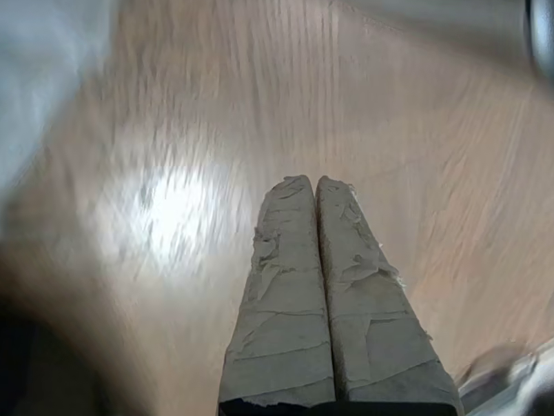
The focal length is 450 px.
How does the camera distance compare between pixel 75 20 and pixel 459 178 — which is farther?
pixel 459 178

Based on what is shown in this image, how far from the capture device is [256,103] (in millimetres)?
485

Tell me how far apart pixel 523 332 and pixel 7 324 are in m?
0.927

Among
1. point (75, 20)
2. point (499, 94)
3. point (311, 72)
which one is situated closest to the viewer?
point (75, 20)

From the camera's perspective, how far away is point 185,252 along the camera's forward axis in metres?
0.556

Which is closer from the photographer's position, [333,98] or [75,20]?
[75,20]

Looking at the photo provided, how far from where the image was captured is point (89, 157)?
1.470 ft

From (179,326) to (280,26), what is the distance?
1.365 feet

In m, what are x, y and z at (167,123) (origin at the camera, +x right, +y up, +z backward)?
(-0.113, 0.086, -0.460)

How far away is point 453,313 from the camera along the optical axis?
0.816m

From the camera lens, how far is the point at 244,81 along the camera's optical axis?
0.467 meters

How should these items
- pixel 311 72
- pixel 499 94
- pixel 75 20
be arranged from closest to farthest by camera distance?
pixel 75 20 < pixel 311 72 < pixel 499 94

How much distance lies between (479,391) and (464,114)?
66.1cm

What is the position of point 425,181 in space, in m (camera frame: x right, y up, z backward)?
(0.214, 0.037, -0.645)

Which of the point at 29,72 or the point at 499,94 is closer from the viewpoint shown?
the point at 29,72

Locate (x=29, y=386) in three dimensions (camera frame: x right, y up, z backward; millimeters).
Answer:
(-249, -180, -438)

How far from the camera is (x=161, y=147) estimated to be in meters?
0.472

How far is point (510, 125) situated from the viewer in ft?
2.136

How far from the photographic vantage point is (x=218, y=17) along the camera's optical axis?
42.3cm

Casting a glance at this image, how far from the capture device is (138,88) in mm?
430

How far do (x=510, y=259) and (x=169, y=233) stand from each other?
609 millimetres

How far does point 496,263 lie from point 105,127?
68.1 centimetres

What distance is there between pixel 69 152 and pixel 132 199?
84 mm
